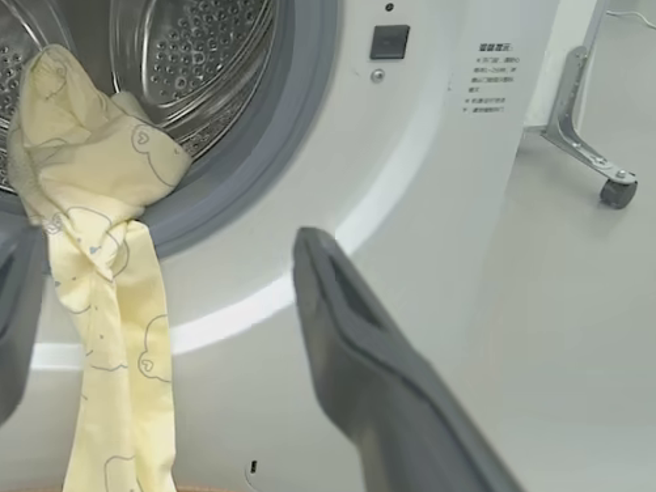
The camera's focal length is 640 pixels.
The photo places the clothes near 109,377 at a depth of 45.8 cm.
For the surface at 134,365 versus the surface at 221,436, the deeper object is the surface at 221,436.
The distance separating the clothes near 109,377 and the surface at 134,365 is roughly 2.0 cm.
The estimated depth of the surface at 316,110 from the camera is 43.0 cm.
Straight-line distance, the surface at 316,110 to the surface at 76,169: 18.0 cm.
The depth of the surface at 441,245 is 50.3 cm.
The camera is separated from the surface at 102,121 by 48.5 cm.
From the lens, the surface at 76,169 is about 44.9 cm away.
